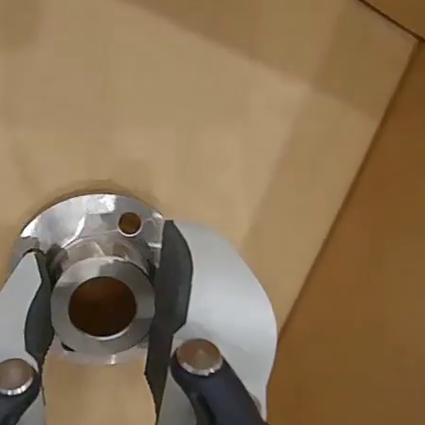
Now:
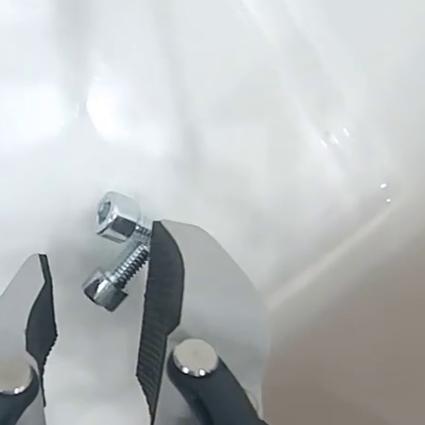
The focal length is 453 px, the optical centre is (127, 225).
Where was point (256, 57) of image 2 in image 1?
out of view
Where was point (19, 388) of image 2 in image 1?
on the gripper
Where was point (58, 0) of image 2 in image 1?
out of view
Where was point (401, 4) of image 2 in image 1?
out of view
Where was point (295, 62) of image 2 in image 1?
out of view
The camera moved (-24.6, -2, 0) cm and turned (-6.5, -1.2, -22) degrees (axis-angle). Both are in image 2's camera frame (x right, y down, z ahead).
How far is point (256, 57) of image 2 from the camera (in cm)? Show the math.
In image 1: out of view, so can't triangulate
Depth by eye ≈ 11.4 cm
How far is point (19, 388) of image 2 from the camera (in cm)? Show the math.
In image 1: it moves with the camera, so can't triangulate
Depth by eye ≈ 8.2 cm
